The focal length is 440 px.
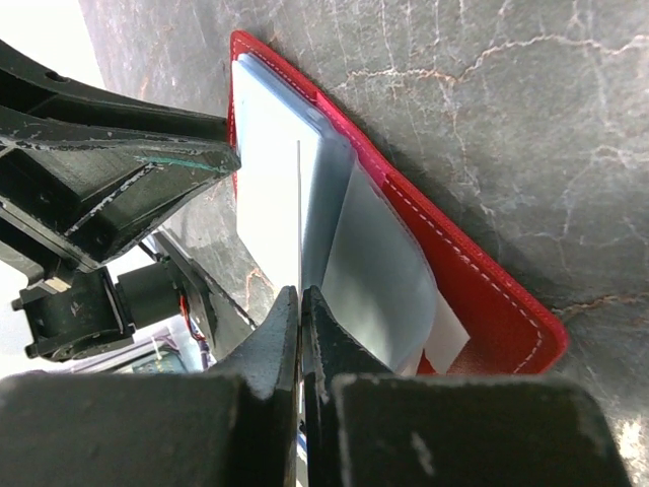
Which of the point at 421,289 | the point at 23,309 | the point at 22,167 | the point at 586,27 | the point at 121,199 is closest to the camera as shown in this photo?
the point at 586,27

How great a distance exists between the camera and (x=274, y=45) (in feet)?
0.528

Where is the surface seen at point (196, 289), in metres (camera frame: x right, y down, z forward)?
(-0.120, 0.043, 0.403)

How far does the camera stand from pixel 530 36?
3.22 inches

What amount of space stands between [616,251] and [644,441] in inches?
1.56

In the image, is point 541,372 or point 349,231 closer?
point 541,372

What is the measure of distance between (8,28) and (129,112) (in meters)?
0.554

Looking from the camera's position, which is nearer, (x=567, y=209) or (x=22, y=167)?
(x=567, y=209)

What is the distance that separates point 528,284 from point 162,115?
162 millimetres

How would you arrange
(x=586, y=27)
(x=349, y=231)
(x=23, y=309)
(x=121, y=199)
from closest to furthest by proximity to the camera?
1. (x=586, y=27)
2. (x=349, y=231)
3. (x=121, y=199)
4. (x=23, y=309)

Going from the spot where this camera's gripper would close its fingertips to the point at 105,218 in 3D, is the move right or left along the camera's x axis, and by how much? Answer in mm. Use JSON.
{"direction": "left", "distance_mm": 91}

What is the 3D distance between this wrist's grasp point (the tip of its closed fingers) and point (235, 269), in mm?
164

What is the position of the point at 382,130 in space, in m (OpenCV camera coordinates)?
(0.016, -0.032, 0.125)

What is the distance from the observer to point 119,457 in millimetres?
30

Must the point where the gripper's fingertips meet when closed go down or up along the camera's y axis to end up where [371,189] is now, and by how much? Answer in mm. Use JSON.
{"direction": "up", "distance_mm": 33}

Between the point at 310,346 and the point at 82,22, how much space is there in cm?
69.0

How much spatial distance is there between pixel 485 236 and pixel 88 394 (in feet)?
0.306

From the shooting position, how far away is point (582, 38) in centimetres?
7.5

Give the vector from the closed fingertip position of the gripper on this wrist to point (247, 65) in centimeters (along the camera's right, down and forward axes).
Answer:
(-2.1, -8.5, 1.6)

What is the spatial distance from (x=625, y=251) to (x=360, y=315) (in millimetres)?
84

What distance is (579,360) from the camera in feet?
0.311

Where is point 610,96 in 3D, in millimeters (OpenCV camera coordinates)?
(47, -24, 74)

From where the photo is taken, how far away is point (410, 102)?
0.369 feet

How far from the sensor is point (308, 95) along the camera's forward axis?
147 millimetres

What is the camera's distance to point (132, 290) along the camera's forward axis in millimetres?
438

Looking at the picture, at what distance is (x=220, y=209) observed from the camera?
291 mm

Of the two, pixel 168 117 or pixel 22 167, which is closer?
pixel 22 167
